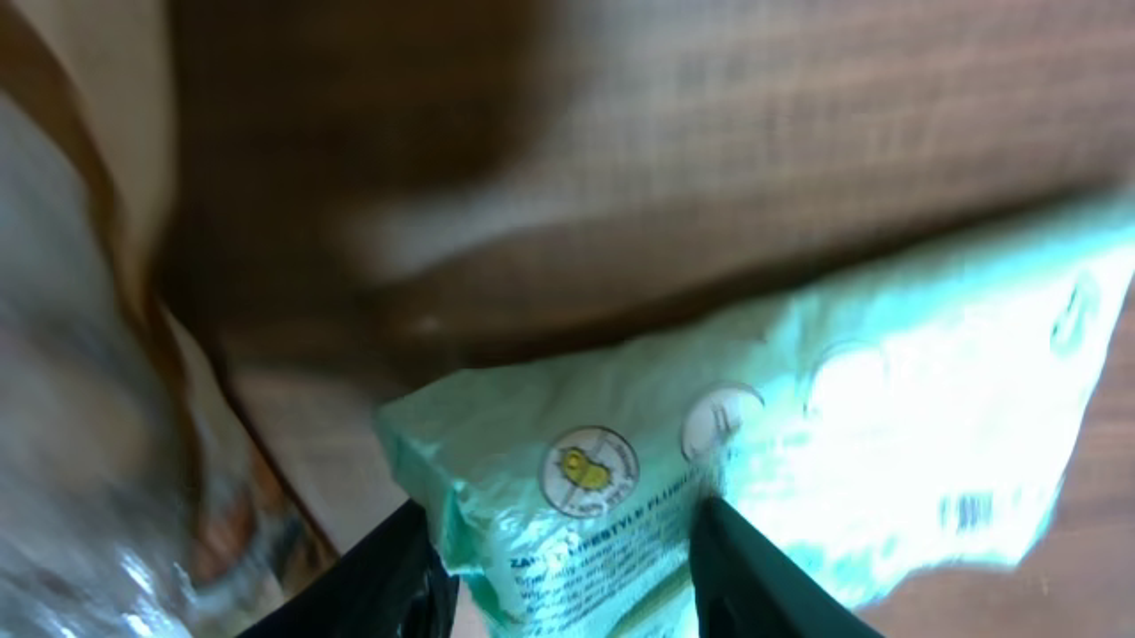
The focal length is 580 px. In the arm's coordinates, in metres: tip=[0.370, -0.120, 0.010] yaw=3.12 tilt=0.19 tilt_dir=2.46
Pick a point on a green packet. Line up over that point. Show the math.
Green packet: at (864, 404)
Where the gripper would land: (563, 524)
Error right in the image ≈ 0.052 m
Error up in the image ≈ 0.016 m
Image right, in the arm's axes = (cos(yaw), sin(yaw)) = (cos(3.12), sin(3.12)) = (-1.000, 0.022)
Image up, in the arm's axes = (-sin(yaw), cos(yaw)) = (-0.022, -1.000)
Move = error right × image right + error up × image up = 0.052 × (-1.000, 0.022) + 0.016 × (-0.022, -1.000) = (-0.052, -0.015) m
Goal = tip + move = (0.370, -0.120) + (-0.052, -0.015) = (0.318, -0.135) m
Distance to move = √((-0.052)² + (-0.015)²) = 0.054 m
Lined up before the move (within 0.02 m)? 0.054 ≥ 0.02, so no
